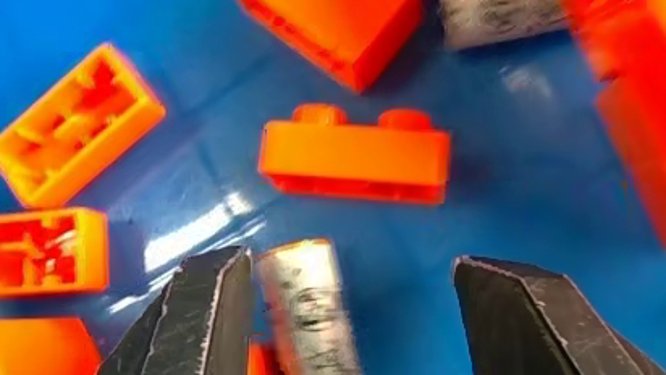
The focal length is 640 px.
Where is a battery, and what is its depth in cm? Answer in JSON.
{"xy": [319, 348], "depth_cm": 10.4}
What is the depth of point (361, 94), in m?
0.120
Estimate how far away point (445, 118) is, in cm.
11.6
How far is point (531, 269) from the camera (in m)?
0.094
